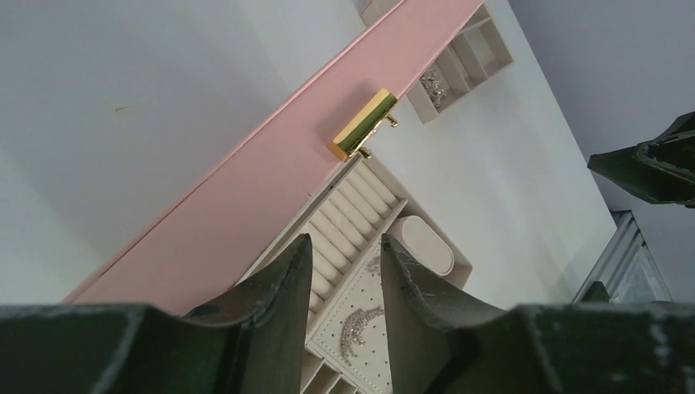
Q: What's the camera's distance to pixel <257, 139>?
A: Estimated at 111 mm.
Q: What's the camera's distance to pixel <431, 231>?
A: Estimated at 337 mm.
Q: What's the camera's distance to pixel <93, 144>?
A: Estimated at 286 mm.
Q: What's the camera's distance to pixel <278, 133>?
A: Estimated at 114 mm.
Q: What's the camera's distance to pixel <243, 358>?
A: Estimated at 53 mm.
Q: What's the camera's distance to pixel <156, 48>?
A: Estimated at 323 mm.
